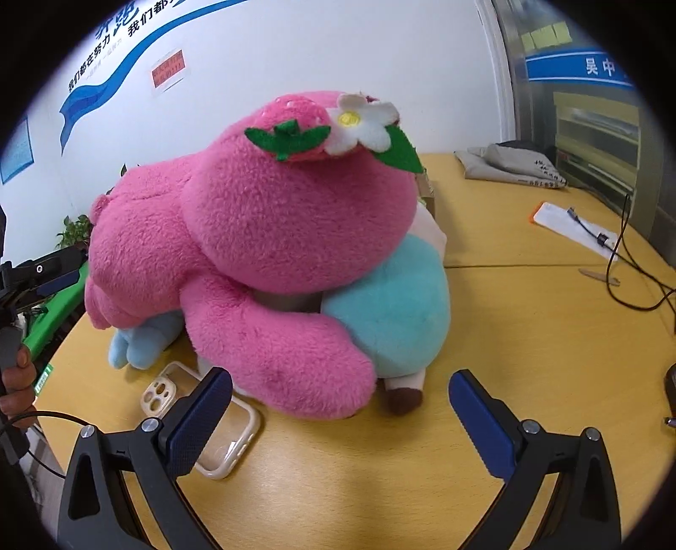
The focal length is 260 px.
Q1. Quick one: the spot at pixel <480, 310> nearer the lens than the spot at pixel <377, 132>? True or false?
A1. False

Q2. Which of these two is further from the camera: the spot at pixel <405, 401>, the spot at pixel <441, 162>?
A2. the spot at pixel <441, 162>

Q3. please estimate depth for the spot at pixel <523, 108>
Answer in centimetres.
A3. The depth is 62.3 cm.

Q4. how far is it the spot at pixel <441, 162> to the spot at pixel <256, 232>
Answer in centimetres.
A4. roughly 81.6 cm

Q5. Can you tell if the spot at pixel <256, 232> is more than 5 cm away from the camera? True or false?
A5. True

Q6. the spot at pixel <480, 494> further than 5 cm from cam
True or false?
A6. True

